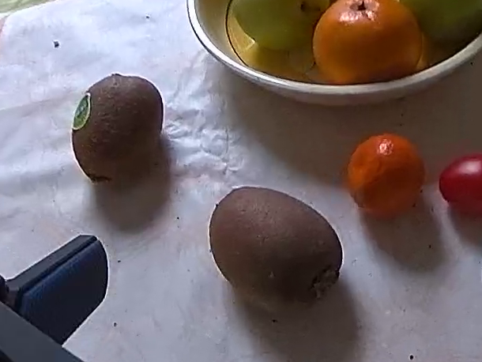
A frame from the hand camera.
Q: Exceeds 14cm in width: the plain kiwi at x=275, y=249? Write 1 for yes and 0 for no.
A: 0
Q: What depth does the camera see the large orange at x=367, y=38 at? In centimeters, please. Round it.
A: 29cm.
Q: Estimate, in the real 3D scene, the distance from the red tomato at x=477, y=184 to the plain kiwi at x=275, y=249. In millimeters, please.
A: 97mm.
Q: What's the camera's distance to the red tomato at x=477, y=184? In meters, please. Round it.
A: 0.26m.
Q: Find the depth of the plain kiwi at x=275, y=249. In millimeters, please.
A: 240mm.
